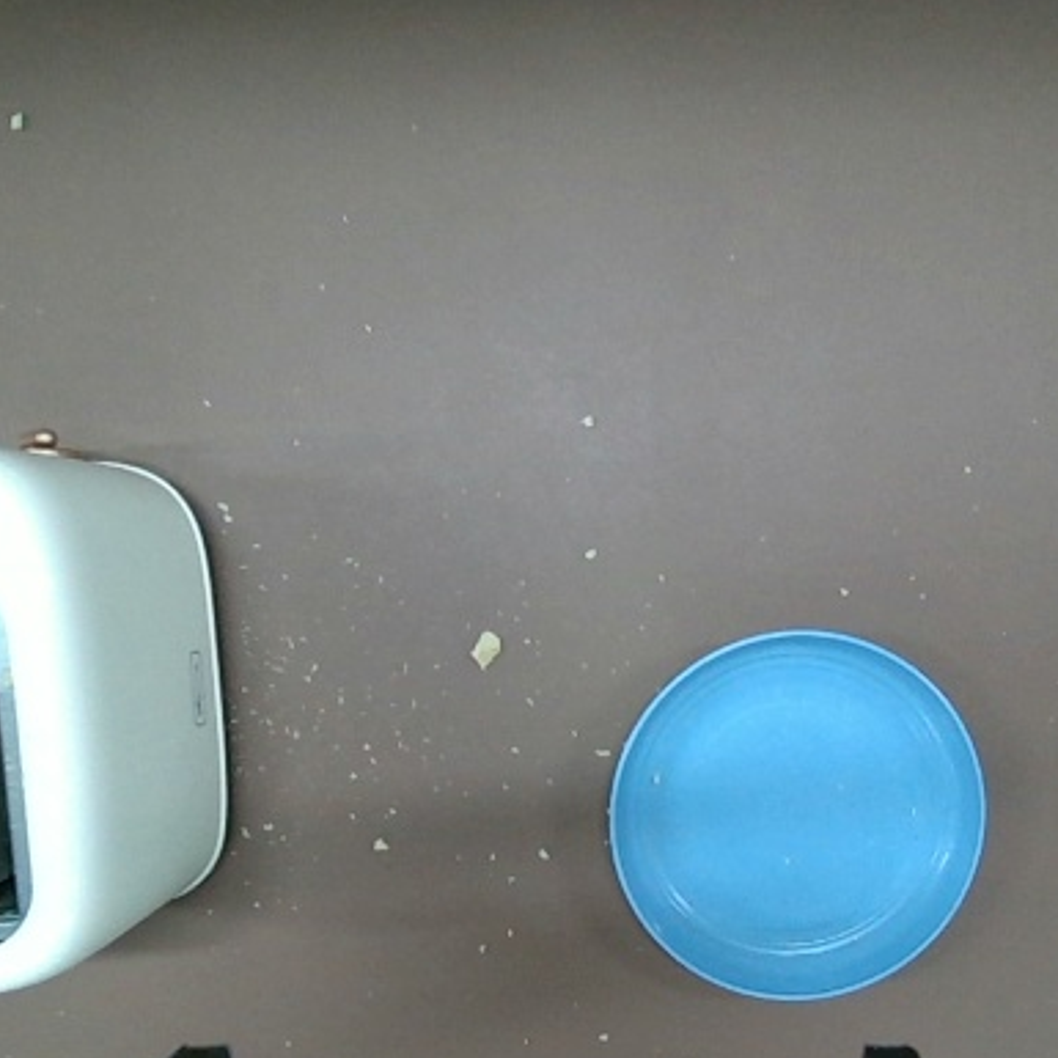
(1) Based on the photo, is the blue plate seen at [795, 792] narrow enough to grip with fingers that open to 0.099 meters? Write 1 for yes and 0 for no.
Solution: 0
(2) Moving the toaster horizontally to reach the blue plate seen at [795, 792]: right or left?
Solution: Right.
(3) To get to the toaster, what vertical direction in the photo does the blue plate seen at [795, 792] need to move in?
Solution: Up.
